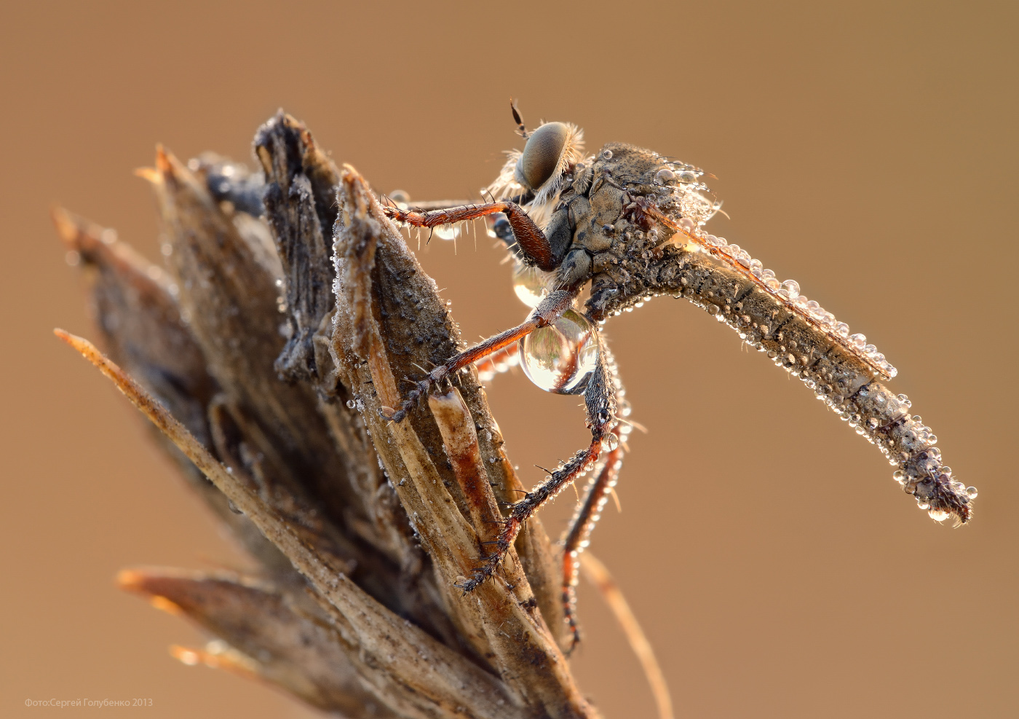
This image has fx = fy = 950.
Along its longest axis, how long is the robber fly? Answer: ~0.017 m
